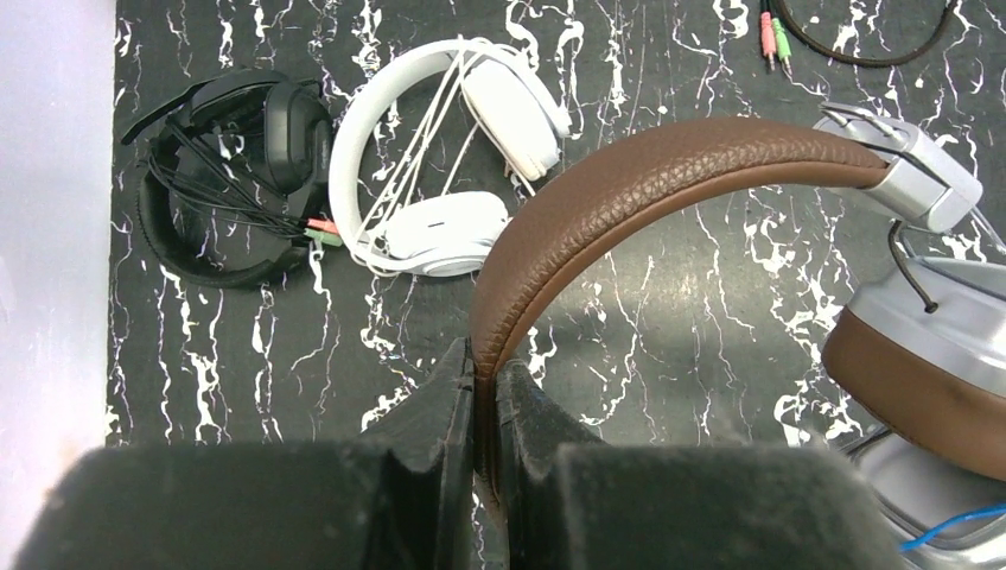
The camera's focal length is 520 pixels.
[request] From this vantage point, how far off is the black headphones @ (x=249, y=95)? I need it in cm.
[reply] That's 39.3 centimetres.
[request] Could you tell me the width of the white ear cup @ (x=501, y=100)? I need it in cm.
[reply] I'd estimate 4.0 centimetres.
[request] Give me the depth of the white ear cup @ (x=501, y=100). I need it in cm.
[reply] About 34.9 centimetres.
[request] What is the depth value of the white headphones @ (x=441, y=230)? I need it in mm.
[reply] Roughly 348 millimetres from the viewpoint.
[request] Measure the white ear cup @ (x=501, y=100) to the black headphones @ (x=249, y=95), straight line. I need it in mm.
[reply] Straight line: 200 millimetres.
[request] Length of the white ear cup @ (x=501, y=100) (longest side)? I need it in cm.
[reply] close to 8.8 centimetres
